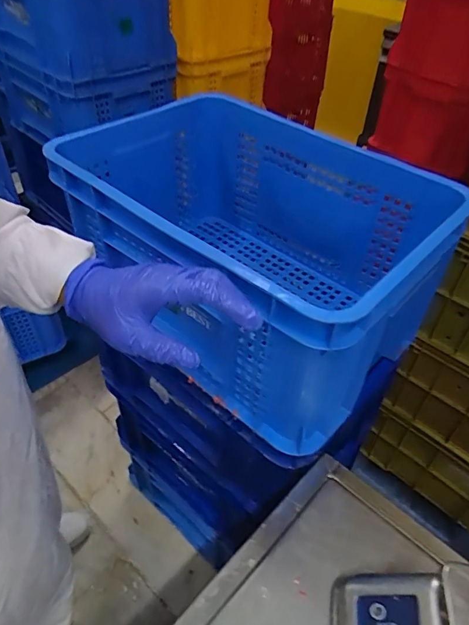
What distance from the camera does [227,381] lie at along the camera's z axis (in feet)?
1.99

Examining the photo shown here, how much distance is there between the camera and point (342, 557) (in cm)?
50.3

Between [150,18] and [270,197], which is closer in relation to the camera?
[270,197]

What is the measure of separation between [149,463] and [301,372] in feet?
2.19

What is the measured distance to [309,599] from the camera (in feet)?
1.56

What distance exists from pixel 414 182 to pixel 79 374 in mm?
1218

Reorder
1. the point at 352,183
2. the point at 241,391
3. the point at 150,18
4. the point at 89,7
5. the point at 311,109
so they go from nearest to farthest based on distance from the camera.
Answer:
1. the point at 241,391
2. the point at 352,183
3. the point at 89,7
4. the point at 150,18
5. the point at 311,109

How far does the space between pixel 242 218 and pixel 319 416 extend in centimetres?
47.5

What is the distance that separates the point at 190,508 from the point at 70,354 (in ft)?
2.45

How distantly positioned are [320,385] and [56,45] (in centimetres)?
103.1

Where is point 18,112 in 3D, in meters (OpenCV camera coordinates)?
(-0.645, -0.600, 1.353)

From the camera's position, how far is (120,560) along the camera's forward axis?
3.720 feet

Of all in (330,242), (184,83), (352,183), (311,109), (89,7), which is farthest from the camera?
(311,109)

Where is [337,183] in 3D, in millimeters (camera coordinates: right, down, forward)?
(163, -205, 709)

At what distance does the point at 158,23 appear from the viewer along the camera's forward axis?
1.17 meters

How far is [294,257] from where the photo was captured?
846 mm

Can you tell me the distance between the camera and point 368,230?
717 millimetres

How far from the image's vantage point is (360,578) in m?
0.45

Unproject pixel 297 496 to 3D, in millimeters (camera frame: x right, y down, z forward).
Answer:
(78, 228, 553)

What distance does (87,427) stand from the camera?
1382 mm

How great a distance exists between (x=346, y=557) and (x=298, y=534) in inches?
2.22
